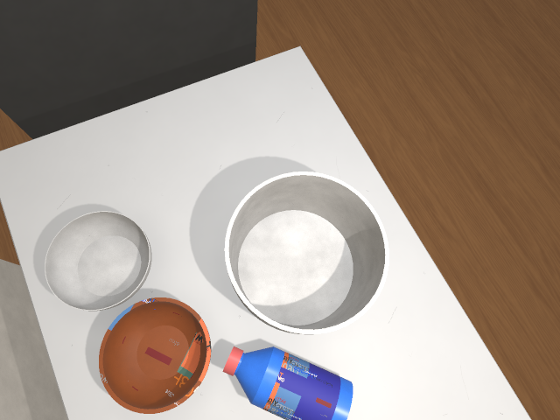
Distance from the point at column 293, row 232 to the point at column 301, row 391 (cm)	20.5
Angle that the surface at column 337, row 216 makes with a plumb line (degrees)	8
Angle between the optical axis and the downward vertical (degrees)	20
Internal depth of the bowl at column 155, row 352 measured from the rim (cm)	4.1
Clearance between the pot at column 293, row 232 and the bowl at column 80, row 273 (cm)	9.4
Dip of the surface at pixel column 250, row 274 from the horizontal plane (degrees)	0
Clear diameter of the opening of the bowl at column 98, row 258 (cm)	11.8
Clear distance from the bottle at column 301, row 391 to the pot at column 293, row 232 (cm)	2.1
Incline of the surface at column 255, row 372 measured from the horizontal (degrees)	35
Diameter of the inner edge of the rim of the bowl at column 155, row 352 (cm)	11.3
